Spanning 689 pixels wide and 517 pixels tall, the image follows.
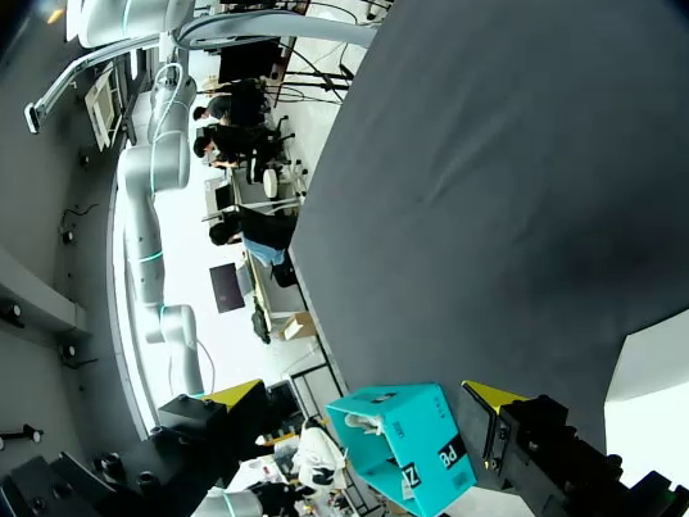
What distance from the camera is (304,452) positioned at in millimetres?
491

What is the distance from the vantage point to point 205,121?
404.4 centimetres

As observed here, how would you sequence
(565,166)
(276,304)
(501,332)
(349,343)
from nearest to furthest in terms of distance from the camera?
(565,166)
(501,332)
(349,343)
(276,304)

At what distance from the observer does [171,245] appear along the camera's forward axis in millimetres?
3259

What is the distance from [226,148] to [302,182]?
110.0 cm

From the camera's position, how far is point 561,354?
25.5 cm

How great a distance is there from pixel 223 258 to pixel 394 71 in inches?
138.39

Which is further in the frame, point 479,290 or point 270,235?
point 270,235

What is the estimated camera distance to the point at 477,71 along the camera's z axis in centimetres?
28.2

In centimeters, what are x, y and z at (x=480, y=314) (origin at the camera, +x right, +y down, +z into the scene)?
(21.3, 8.6, 38.1)

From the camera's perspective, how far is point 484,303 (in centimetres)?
37.2

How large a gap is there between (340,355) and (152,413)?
2.99 m

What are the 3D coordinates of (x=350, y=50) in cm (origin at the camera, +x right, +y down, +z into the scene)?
(1.5, -166.8, 169.5)

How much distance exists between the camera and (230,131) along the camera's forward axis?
2.91 metres

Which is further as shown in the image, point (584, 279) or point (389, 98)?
point (389, 98)

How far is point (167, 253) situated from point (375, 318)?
11.775 ft

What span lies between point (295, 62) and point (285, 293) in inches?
113.78

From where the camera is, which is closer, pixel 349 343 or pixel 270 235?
pixel 349 343

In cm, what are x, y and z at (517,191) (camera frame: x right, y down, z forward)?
(21.9, -9.1, 28.9)

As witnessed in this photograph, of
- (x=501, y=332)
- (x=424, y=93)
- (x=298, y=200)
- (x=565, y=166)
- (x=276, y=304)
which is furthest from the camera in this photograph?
(x=298, y=200)

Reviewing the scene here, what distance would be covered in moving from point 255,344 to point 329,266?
107.24 inches

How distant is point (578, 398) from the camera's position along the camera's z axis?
0.23m

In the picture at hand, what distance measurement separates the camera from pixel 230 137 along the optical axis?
2.90 meters
